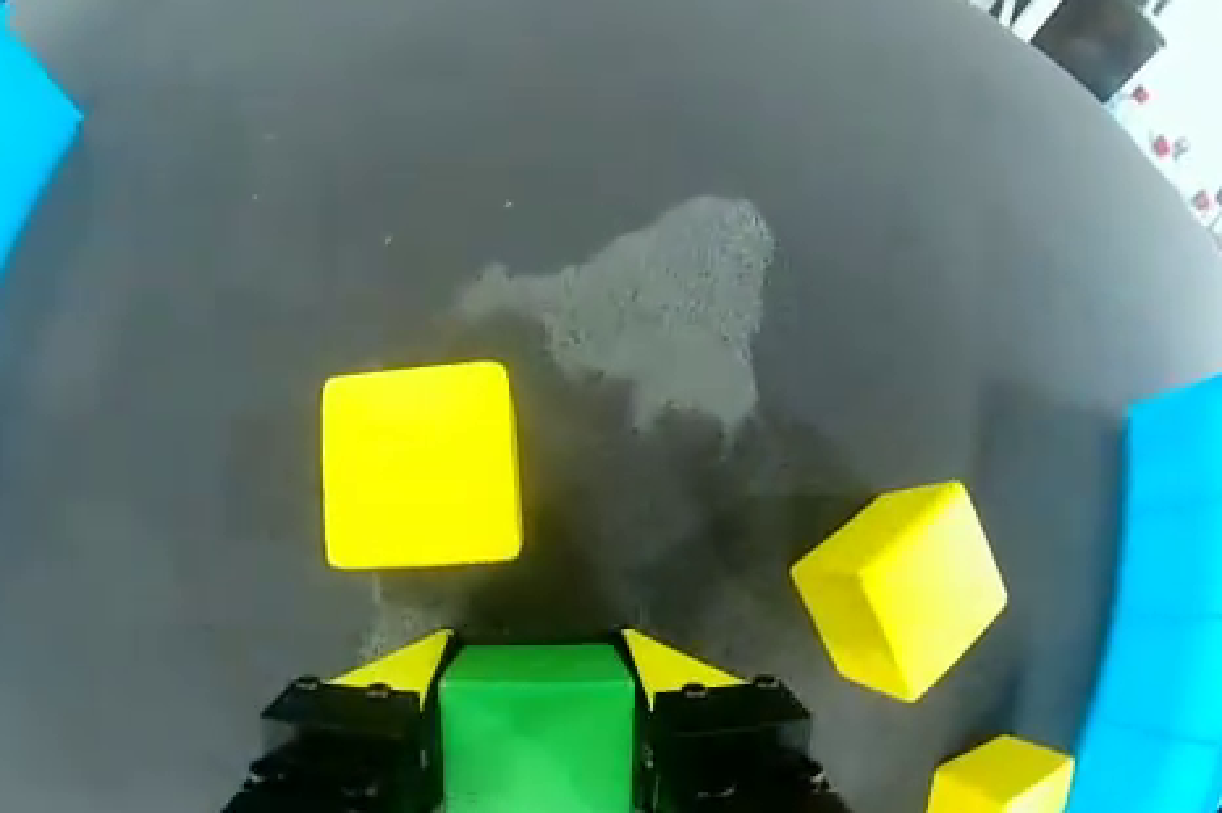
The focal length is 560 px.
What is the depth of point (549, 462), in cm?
10.7
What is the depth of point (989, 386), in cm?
11.1
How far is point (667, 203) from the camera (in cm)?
11.7
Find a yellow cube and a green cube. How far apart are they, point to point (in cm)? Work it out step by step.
Yellow cube: pixel (420, 441), depth ≈ 7.8 cm
Green cube: pixel (536, 717), depth ≈ 7.8 cm
Offset across the image ≈ 4.5 cm
Depth offset = 7.8 - 7.8 = 0.0 cm
Total distance = sqrt(offset across the image^2 + depth offset^2) = sqrt(4.5^2 + 0.0^2) = 4.5 cm
